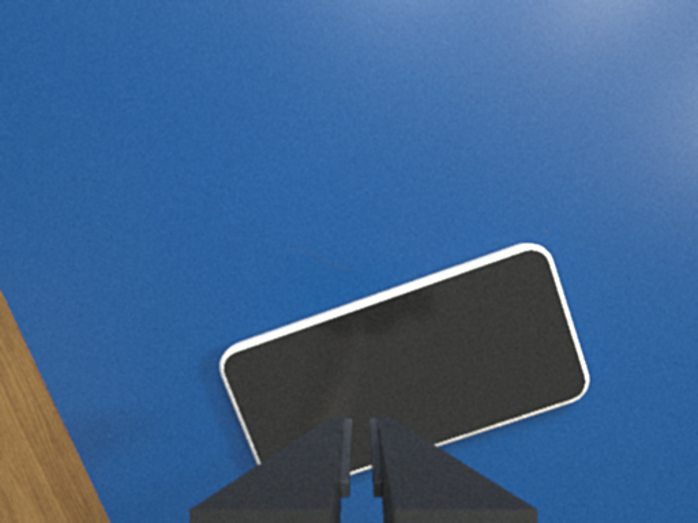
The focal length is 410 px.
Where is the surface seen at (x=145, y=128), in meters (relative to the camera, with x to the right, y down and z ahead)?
(-0.088, -0.058, 0.175)

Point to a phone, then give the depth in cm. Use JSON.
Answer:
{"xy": [416, 358], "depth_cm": 17.6}

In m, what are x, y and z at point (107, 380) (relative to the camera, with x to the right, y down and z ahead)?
(-0.112, 0.055, 0.188)

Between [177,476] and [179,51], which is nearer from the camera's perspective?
[179,51]

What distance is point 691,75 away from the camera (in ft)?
0.56

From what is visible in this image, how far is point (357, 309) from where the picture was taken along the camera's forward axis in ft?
0.57

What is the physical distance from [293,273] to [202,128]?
0.242 feet

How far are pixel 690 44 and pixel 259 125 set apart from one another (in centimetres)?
18.3

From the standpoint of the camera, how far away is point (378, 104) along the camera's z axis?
0.17 metres

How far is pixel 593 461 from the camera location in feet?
0.62

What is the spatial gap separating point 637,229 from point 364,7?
151 mm

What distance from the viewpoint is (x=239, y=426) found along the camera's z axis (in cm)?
18.9

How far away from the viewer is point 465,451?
18.9cm

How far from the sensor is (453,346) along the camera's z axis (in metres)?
0.17

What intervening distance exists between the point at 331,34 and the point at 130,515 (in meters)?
0.24

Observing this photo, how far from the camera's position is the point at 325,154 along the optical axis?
17.5 centimetres

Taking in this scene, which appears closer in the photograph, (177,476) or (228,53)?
(228,53)
